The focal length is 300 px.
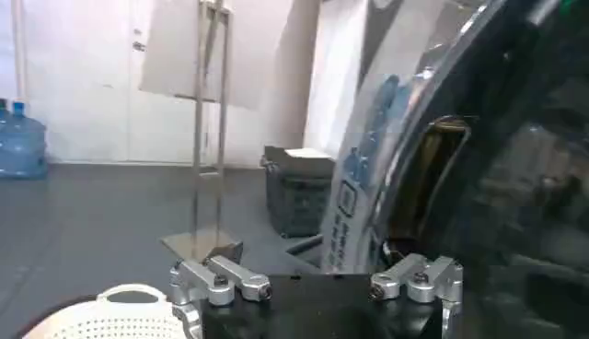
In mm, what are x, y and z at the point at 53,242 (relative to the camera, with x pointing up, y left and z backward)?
(-293, 1038, -1265)

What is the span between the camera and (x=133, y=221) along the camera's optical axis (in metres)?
1.59

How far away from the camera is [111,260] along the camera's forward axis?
1.19 meters

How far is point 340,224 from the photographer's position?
20.4 cm

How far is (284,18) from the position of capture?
1421mm

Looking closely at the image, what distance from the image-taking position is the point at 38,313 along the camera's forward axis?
846mm

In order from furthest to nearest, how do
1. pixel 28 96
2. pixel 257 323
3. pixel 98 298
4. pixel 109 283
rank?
pixel 28 96
pixel 109 283
pixel 98 298
pixel 257 323

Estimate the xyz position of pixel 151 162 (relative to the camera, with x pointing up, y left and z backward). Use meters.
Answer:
(0.110, 1.414, -2.905)

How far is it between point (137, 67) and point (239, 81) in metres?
1.81

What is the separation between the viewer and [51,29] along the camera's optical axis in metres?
2.36

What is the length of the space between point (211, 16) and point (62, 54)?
2.03 metres

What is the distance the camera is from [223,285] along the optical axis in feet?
0.42

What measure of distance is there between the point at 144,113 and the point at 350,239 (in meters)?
3.05

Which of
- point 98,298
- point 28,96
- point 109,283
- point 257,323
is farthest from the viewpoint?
point 28,96

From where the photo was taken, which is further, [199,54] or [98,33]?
[98,33]

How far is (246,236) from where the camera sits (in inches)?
62.22

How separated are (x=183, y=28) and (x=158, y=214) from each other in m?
1.05

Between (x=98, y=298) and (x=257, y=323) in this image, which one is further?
(x=98, y=298)

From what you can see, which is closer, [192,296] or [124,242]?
[192,296]

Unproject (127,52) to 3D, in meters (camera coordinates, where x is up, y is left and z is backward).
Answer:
(1.082, 1.507, -2.643)

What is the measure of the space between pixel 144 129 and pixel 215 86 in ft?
6.00

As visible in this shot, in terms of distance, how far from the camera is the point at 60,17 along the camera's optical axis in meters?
2.38

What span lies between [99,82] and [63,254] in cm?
196.9
